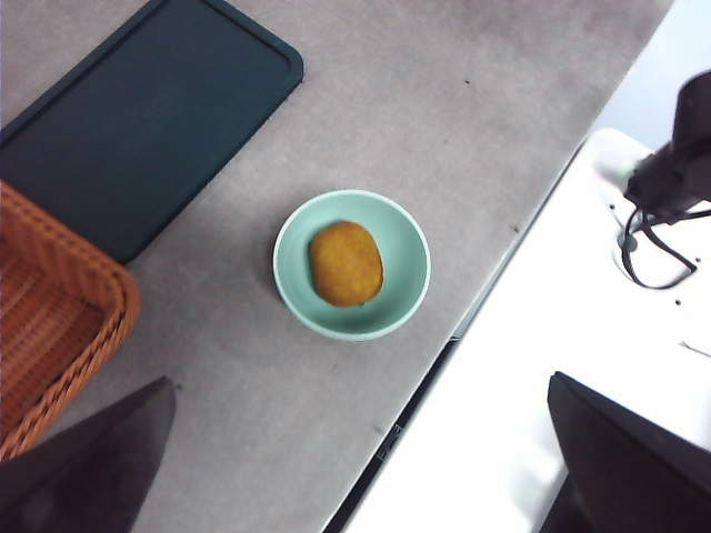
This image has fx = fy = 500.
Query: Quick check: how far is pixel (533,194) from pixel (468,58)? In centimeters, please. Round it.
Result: Roughly 16 cm
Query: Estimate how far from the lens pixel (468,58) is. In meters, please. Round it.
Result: Roughly 0.52 m
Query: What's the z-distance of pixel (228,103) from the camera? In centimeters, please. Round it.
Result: Roughly 47 cm
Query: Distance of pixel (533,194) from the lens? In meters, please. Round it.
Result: Roughly 0.48 m
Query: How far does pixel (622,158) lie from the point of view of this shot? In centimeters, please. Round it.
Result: Roughly 50 cm
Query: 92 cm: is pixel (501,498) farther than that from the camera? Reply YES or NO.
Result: NO
